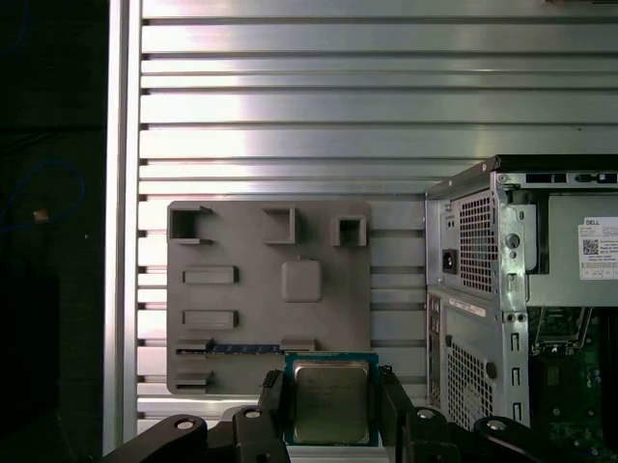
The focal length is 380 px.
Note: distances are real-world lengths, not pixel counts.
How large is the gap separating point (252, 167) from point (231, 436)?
13.59 inches

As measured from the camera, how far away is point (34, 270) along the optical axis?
4.150 feet

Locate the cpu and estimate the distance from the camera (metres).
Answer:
(332, 394), 0.148 metres

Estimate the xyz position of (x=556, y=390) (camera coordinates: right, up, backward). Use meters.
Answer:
(0.257, -0.160, -0.392)

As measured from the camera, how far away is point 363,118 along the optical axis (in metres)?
0.422

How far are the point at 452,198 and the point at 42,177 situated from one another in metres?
1.393

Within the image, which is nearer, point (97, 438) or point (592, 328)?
point (592, 328)

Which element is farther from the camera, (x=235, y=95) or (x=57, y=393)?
(x=57, y=393)

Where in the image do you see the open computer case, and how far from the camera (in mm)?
(483, 289), 301 mm

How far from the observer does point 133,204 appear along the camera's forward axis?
0.420 meters

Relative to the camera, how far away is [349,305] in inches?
16.09

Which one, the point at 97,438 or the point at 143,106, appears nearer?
the point at 143,106

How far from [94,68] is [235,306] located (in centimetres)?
127.6

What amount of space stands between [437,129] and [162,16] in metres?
0.335

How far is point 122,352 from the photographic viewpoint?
0.421m

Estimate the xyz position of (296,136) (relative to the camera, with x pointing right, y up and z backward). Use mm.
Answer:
(-14, 110, -422)

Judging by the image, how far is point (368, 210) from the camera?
415mm

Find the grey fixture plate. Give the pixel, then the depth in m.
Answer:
(261, 240), 0.411 m

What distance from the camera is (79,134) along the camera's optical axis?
1.285m

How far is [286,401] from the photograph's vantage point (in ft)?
0.469
